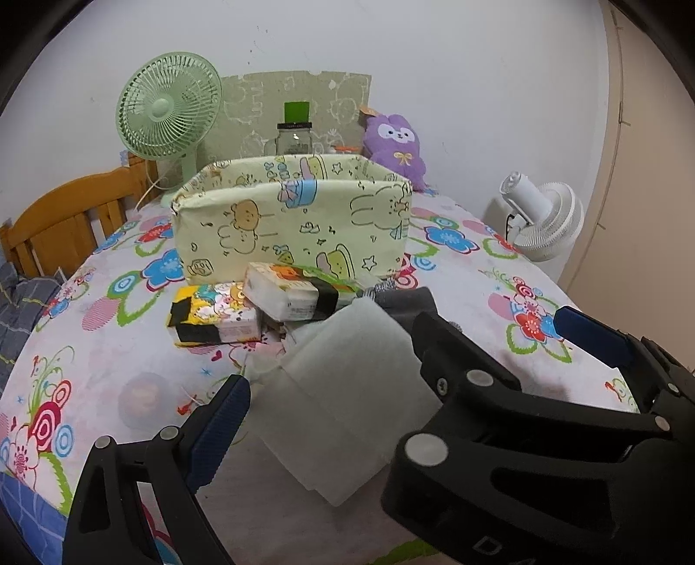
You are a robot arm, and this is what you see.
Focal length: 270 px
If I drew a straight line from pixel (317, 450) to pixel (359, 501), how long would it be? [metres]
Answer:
0.039 metres.
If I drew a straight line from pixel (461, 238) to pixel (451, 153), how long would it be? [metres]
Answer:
0.467 metres.
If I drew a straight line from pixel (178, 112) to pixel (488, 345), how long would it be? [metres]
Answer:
0.545 metres.
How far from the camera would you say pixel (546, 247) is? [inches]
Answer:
23.1 inches.
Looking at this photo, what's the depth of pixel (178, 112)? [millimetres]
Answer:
292 millimetres.
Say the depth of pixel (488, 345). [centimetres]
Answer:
19.8 centimetres.
